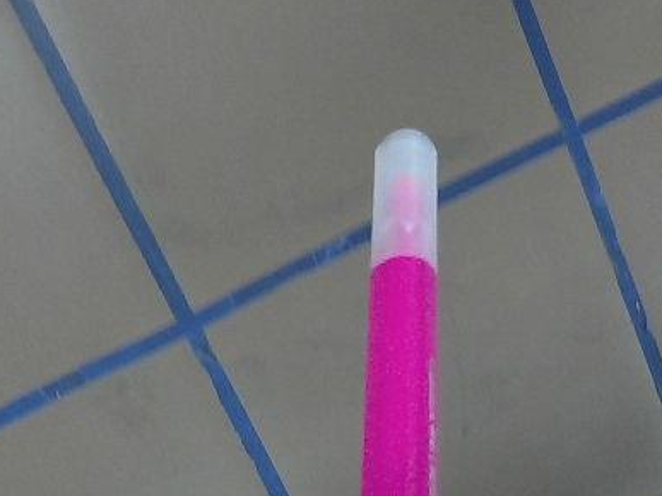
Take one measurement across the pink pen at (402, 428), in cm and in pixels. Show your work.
Real size ~ 1.6 cm
Endpoints: (365, 428), (437, 428)
Size in pixels = 437 - 365 = 72 px
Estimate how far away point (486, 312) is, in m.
0.460
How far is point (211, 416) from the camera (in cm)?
44.2
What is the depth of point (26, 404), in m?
0.423
